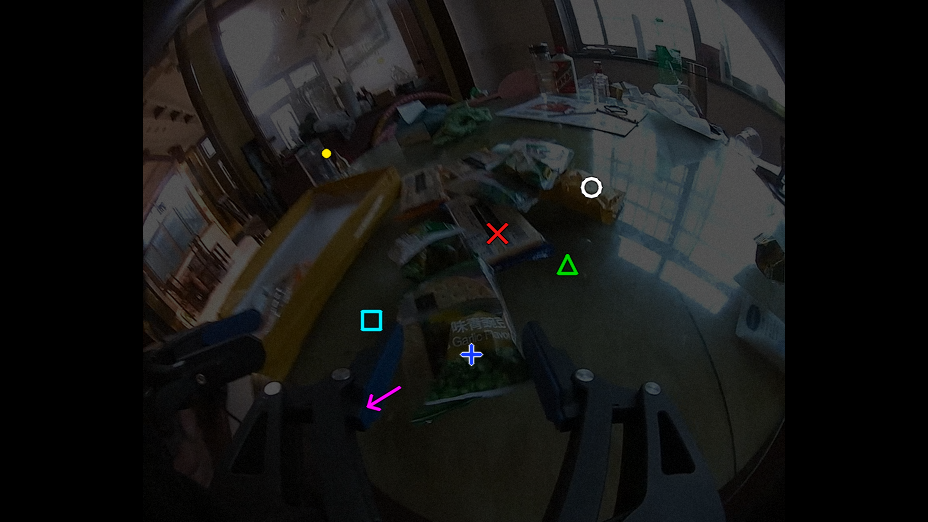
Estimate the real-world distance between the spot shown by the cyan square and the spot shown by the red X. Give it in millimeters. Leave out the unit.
153
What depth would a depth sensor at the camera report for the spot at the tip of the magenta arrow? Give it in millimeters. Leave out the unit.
68
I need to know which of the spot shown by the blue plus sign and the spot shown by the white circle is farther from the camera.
spot shown by the white circle
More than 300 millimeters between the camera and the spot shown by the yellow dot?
Yes
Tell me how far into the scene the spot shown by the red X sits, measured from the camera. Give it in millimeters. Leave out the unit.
198
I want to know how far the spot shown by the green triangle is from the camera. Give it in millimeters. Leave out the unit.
214
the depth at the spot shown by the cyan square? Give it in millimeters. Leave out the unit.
240
